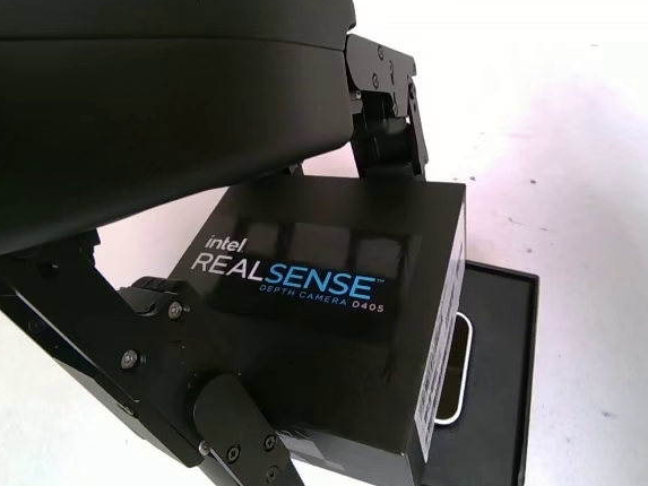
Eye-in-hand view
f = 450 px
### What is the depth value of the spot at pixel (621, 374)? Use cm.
Approximately 19.9 cm.

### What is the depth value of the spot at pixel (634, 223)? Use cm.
Approximately 23.6 cm.

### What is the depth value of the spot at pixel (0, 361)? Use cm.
Approximately 23.0 cm.

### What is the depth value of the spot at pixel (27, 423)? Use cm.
Approximately 21.3 cm.

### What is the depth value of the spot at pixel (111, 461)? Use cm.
Approximately 20.2 cm.

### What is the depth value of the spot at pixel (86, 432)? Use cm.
Approximately 20.9 cm.

